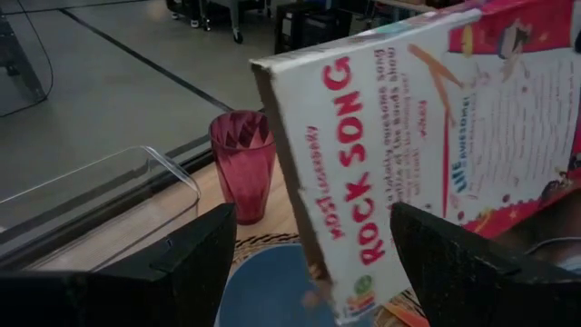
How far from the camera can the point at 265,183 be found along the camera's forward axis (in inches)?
16.16

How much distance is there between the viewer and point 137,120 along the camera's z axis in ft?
7.27

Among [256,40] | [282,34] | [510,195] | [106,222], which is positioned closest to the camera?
[510,195]

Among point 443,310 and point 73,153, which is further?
point 73,153

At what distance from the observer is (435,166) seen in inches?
8.65

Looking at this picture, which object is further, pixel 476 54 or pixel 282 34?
pixel 282 34

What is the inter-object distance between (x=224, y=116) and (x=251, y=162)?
0.07 m

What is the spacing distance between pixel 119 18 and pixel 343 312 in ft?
15.83

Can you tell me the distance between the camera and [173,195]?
0.48 meters

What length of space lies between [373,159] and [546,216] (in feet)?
0.85

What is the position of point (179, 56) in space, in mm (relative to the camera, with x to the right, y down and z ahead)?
(-1222, -1180, 3158)

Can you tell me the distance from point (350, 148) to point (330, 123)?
0.071 feet

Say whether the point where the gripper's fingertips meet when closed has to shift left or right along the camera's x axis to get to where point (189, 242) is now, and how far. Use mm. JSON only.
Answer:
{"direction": "left", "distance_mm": 35}

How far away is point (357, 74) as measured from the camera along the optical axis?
17.7 centimetres

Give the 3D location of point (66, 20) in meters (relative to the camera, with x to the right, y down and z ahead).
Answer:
(-2.809, -1.812, 3.619)

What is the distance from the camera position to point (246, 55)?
10.927ft

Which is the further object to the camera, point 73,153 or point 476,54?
point 73,153

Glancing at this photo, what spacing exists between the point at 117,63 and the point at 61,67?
47.1cm

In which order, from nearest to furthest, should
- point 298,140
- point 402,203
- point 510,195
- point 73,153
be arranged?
point 402,203 → point 298,140 → point 510,195 → point 73,153

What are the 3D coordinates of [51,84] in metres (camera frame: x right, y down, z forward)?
(-2.058, -0.700, 2.481)

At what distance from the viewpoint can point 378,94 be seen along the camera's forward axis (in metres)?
0.18

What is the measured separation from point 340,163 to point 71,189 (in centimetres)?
38.3

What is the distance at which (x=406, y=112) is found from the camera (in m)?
0.20

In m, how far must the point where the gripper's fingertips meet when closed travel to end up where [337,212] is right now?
0.09

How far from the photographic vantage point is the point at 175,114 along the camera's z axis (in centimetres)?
231.5

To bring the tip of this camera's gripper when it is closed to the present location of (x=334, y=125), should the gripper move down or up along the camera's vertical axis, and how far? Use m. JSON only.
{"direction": "up", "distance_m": 0.043}

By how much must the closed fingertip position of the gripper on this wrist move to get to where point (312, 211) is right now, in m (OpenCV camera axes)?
(0.003, 0.010, 0.077)
